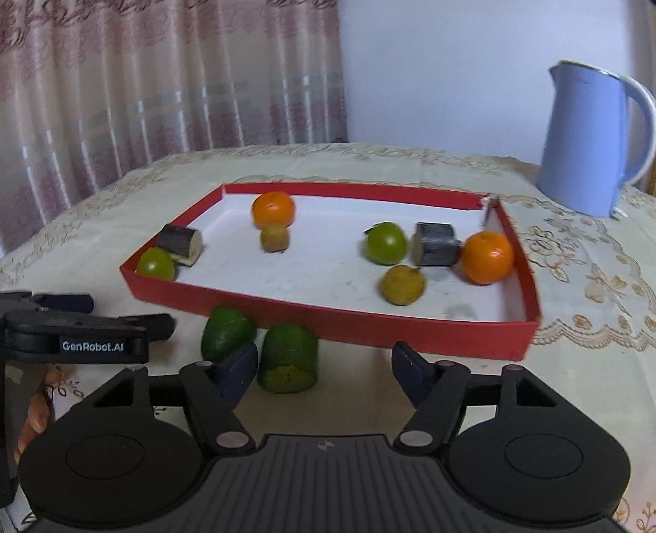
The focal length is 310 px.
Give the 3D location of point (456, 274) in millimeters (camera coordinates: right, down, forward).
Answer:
(108, 7, 248)

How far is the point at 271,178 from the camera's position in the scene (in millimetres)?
484

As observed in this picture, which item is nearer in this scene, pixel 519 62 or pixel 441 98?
pixel 519 62

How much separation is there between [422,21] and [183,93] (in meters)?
0.879

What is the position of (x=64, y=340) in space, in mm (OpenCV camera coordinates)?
(-129, 35, 110)

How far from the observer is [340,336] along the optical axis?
19.2 cm

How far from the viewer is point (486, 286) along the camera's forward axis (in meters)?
0.232

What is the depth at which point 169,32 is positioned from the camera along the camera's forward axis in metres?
0.664

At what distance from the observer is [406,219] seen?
32.6 cm

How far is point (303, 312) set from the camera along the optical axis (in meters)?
0.182

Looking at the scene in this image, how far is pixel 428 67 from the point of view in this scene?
0.952 meters

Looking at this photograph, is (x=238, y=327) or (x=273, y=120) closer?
(x=238, y=327)

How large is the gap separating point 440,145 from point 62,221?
47.71 inches

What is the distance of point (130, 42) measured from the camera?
63.7 cm

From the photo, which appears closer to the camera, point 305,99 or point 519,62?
point 519,62

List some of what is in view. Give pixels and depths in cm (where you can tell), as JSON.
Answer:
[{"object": "blue kettle", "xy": [591, 140]}, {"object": "red tray", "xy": [328, 319], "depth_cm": 18.1}]

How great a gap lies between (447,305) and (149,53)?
3.462ft

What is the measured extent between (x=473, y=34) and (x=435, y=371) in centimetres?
117.0
